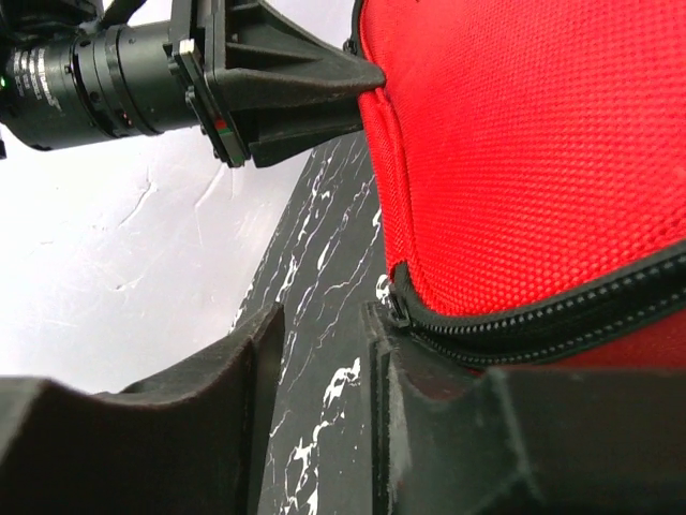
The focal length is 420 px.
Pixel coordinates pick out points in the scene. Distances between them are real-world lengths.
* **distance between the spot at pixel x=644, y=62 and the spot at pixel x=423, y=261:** 7 cm
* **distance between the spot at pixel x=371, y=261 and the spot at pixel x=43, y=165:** 36 cm
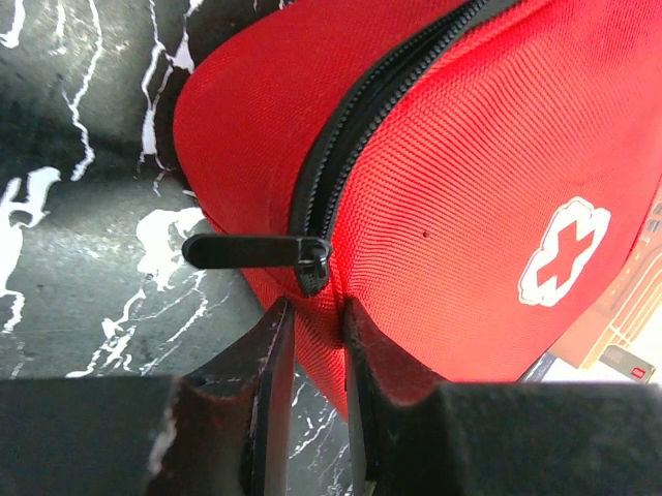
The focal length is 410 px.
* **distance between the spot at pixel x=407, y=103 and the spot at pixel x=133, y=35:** 10 cm
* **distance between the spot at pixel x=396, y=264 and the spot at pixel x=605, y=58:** 11 cm
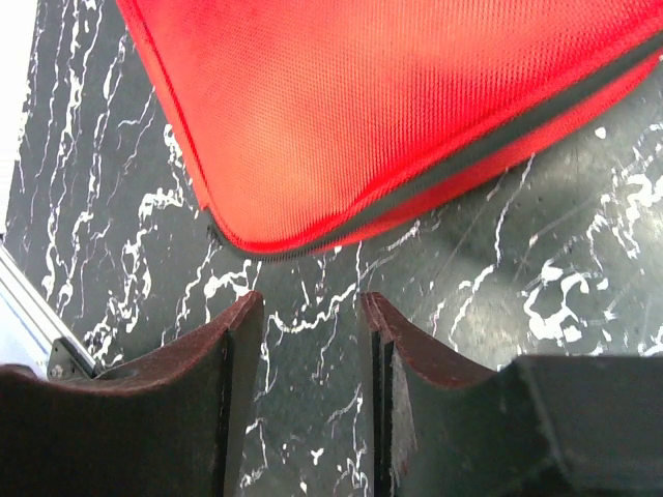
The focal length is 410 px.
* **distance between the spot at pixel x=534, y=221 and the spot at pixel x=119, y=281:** 39 cm
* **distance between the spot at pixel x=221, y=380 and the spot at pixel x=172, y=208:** 30 cm
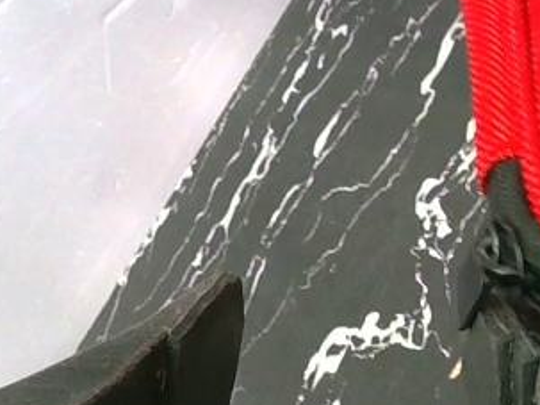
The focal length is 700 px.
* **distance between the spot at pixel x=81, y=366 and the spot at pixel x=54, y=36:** 42 cm
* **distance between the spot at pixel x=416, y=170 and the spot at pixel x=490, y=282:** 17 cm
